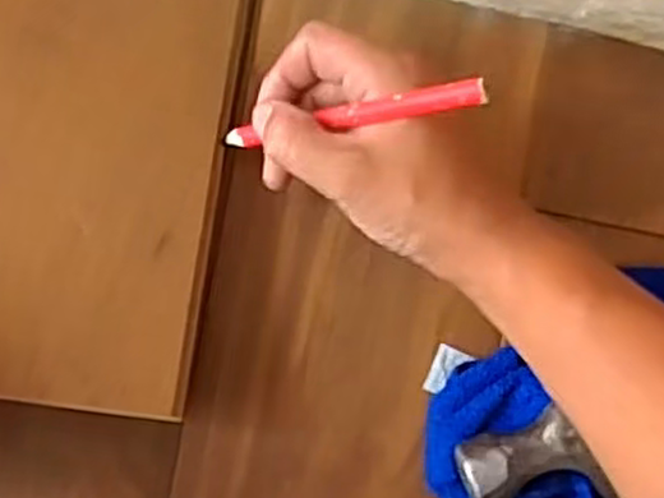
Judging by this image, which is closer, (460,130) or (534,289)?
(534,289)

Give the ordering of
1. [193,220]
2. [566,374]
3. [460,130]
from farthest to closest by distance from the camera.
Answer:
[460,130]
[193,220]
[566,374]

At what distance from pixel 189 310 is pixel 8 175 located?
103 millimetres

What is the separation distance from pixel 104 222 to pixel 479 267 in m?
0.173

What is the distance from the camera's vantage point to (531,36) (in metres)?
0.494

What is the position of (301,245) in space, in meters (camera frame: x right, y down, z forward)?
(-0.015, -0.002, 0.468)

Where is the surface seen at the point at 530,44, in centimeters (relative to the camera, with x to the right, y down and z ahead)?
(10.6, -10.9, 49.4)

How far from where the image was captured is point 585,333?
1.200 ft

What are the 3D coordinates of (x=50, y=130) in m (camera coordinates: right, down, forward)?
(-0.131, -0.055, 0.438)

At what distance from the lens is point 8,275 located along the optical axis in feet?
1.369

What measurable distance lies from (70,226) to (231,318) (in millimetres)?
90

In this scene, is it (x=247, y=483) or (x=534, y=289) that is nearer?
(x=534, y=289)

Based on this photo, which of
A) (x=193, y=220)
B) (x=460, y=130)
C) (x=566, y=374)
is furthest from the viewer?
(x=460, y=130)

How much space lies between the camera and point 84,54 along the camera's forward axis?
45.0 centimetres

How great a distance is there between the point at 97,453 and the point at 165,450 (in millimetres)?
32

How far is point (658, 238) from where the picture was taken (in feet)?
1.634

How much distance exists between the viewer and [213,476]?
1.491 feet

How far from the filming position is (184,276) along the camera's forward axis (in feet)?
1.411

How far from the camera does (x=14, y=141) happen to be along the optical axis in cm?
43.3

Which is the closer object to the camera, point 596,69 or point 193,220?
point 193,220

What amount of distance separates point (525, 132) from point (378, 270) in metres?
0.110

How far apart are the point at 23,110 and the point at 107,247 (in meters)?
0.077

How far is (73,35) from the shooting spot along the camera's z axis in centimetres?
45.1
